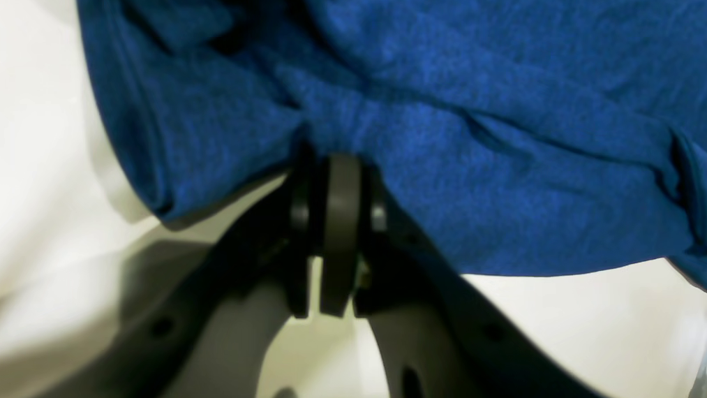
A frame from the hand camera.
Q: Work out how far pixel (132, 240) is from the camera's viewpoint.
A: Somewhere near 97 millimeters.
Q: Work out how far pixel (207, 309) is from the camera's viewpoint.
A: Somewhere near 63 millimeters.
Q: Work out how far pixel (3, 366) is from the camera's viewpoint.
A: Somewhere near 83 millimeters.
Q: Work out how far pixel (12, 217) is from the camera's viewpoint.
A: Somewhere near 81 millimeters.
